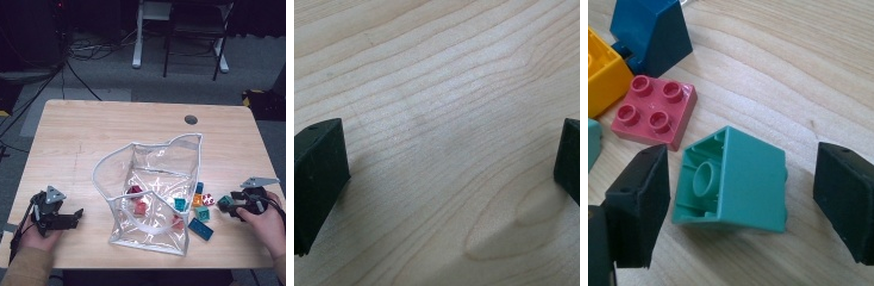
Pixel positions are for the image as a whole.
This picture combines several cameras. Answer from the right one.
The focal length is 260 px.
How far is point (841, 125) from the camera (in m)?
0.116
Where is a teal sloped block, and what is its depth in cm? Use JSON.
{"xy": [734, 179], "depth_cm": 8.0}
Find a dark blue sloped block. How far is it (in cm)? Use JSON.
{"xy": [649, 32], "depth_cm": 11.8}
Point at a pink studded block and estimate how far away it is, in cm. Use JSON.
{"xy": [655, 112], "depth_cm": 11.3}
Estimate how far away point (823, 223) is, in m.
0.101
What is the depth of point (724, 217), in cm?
7.6
